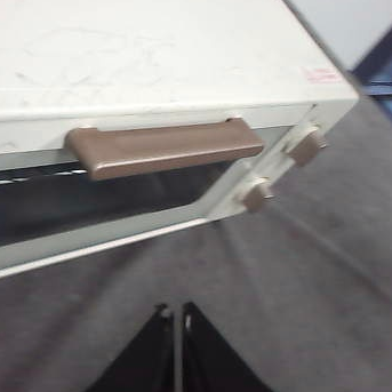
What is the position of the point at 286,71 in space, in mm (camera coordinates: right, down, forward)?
(67, -93, 392)

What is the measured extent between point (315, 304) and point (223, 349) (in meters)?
0.501

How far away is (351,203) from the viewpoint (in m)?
0.745

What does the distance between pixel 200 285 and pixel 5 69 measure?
31.6cm

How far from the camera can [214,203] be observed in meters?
0.491

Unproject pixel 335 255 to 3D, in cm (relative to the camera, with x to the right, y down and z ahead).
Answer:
(17.2, 7.4, 64.9)

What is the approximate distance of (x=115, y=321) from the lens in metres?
0.428

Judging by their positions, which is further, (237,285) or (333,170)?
(333,170)

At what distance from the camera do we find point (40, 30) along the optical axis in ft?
0.875

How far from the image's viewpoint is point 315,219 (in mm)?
673

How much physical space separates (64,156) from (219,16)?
18.3 centimetres

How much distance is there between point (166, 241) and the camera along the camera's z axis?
0.512 m

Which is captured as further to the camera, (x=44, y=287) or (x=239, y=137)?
(x=44, y=287)

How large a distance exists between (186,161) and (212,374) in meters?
0.212

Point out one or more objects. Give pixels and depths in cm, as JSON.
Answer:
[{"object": "oven", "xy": [80, 92], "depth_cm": 25.5}]

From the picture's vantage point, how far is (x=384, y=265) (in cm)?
69.1

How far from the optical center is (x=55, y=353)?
385 mm

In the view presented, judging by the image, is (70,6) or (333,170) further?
(333,170)
